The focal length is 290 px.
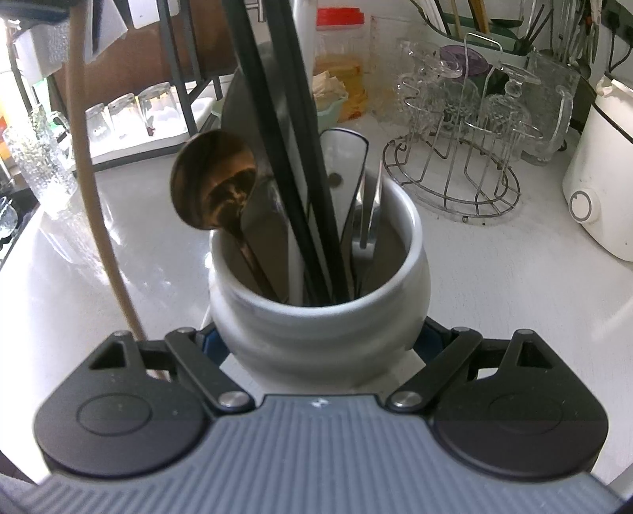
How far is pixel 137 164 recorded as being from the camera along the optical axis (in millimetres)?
363

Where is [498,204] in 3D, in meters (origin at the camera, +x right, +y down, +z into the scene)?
(0.196, -0.044, 0.277)

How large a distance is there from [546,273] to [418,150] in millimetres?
215

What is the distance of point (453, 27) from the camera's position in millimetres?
307

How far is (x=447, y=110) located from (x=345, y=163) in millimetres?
256

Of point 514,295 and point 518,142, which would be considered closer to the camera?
point 514,295

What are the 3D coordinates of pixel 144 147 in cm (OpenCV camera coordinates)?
(-25.9, -14.2, 35.7)

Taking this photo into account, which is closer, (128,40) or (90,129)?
(128,40)

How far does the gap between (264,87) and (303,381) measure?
0.08 m

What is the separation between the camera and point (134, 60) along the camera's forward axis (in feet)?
1.06

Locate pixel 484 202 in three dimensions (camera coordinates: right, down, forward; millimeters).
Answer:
(170, -44, 267)

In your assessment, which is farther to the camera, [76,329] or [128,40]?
[128,40]

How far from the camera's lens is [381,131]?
0.38 metres

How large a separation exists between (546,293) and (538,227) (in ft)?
0.29

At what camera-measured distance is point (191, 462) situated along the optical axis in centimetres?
3.6

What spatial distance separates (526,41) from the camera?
29.3cm

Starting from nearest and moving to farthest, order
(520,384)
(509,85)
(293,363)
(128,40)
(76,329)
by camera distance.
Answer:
(520,384) < (293,363) < (76,329) < (509,85) < (128,40)

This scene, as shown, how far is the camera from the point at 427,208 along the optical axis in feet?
0.90

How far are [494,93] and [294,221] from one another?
1.111 ft

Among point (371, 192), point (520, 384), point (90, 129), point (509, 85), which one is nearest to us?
point (520, 384)

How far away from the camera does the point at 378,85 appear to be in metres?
0.38

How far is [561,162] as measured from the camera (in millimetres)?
345

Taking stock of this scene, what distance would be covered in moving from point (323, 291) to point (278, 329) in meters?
0.02
